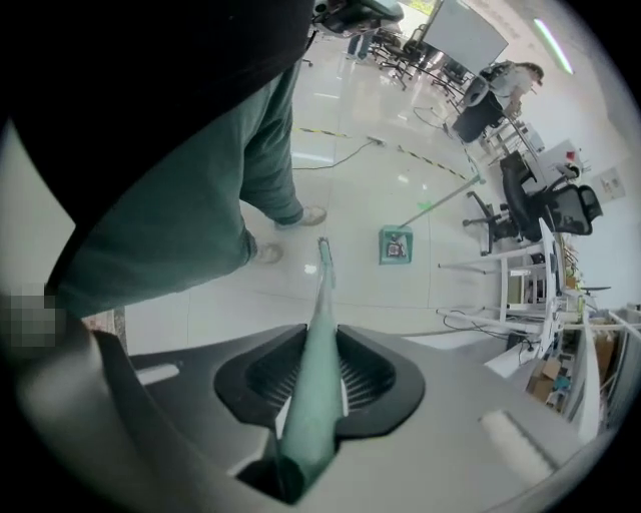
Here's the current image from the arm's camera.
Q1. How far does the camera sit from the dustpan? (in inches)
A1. 36.7 inches

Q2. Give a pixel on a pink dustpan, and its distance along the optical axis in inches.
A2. can't see any pink dustpan

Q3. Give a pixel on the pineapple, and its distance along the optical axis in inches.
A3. not visible

